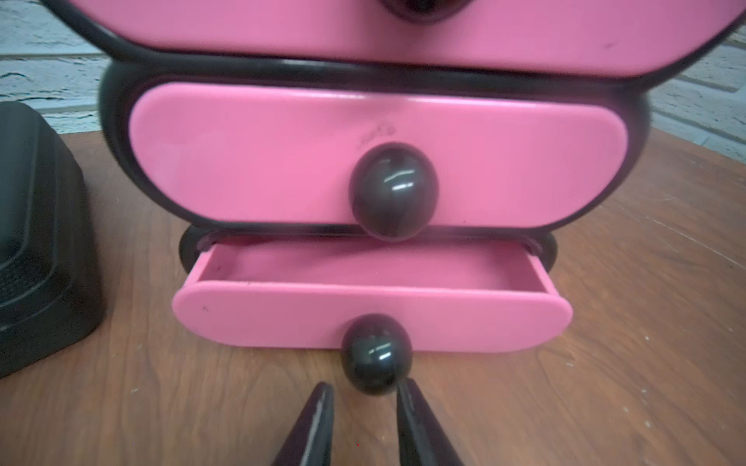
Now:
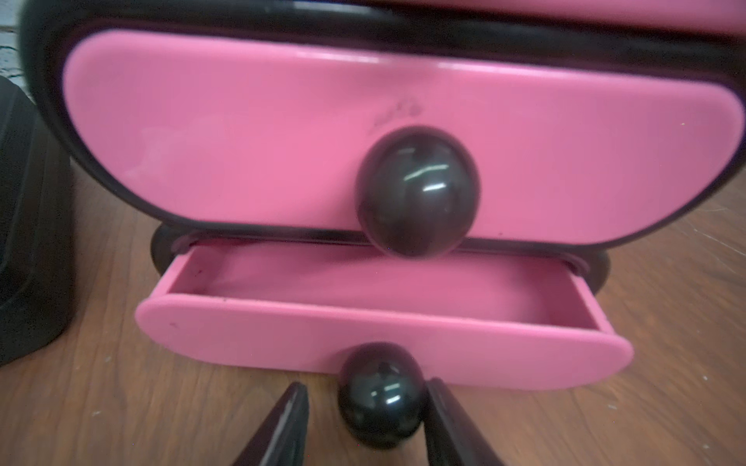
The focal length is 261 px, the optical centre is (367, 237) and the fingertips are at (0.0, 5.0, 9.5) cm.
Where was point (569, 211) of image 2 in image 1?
[513, 202]
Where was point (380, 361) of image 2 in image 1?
[374, 326]
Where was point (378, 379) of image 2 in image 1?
[373, 340]
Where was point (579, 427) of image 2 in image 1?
[542, 382]
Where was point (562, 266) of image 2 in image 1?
[521, 248]
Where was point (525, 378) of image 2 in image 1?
[494, 342]
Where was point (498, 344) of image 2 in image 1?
[468, 311]
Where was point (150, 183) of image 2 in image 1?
[186, 192]
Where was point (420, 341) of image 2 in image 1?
[406, 311]
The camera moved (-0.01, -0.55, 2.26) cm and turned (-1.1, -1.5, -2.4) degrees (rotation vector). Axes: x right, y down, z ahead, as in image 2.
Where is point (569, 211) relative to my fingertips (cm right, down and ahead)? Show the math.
Match in image 1: (513, 202)
Lens distortion: small
Corrected for the turn = (513, 202) rotated by (1.1, 1.5, 2.4) degrees = (524, 203)
Shift in x = 524 - 569 = -45 px
Pixels from centre = 524 - 367 = 157 px
Depth = (focal length · move right - pixels from centre · move ahead) / shift = (261 · (-0.01) - 157 · 2.26) / (-45) = (-2.61 - 354.82) / (-45) = -357.43 / (-45) = 7.9 cm
Right of the camera = (x - centre x) · depth / focal length = (569 - 367) · 7.9 / 261 = 6.1 cm
Down from the camera = (y - centre y) · depth / focal length = (211 - 237) · 7.9 / 261 = -0.8 cm
Offset = (right, down, depth) - fingertips = (6.1, -0.8, 7.9) - (0.0, 5.0, 9.5) = (6.1, -5.8, -1.6) cm
Between the fingers? no
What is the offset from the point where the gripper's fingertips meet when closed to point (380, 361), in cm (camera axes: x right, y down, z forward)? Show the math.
Match in image 1: (374, 326)
Lens distortion: small
Corrected for the turn = (374, 326) rotated by (1.1, 1.5, 2.4) degrees = (377, 321)
Shift in y = 321 - 361 = -40 px
Pixels from centre = 321 - 237 = 84 px
Depth = (focal length · move down - pixels from centre · move ahead) / shift = (261 · (-0.55) - 84 · 2.26) / (-40) = (-143.55 - 189.84) / (-40) = -333.39 / (-40) = 8.3 cm
Right of the camera ≈ 0.4 cm
Down from the camera ≈ 3.7 cm
Offset = (right, down, depth) - fingertips = (0.4, 3.7, 8.3) - (0.0, 5.0, 9.5) = (0.4, -1.3, -1.2) cm
Between the fingers? maybe
